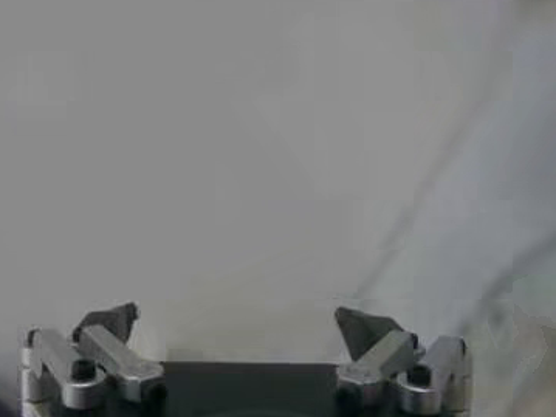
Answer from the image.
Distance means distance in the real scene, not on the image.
Prompt: How far does point (264, 287) sit from point (143, 165)? No need to be exact. Tell me briefly.
Response: About 223 millimeters apart.

Prompt: Would you say point (264, 287) or point (522, 265) is farther from the camera? Tell me briefly.
Response: Point (264, 287), I'd say.

Prompt: How far from the camera would you say point (143, 165) is? No need to be exact. Tell me briefly.
Response: Somewhere near 638 millimeters.

Prompt: What distance is point (384, 42) from the camera at? No need to be exact. Answer in a sentence.
Response: Its depth is about 628 millimeters.

Prompt: How far off is point (188, 233) from whoever took this picture? No need to be exact. Tell me briefly.
Response: Around 655 millimeters.

Prompt: What's farther from the viewpoint: point (231, 144) or point (539, 284)? Tell me briefly.
Response: Point (231, 144).

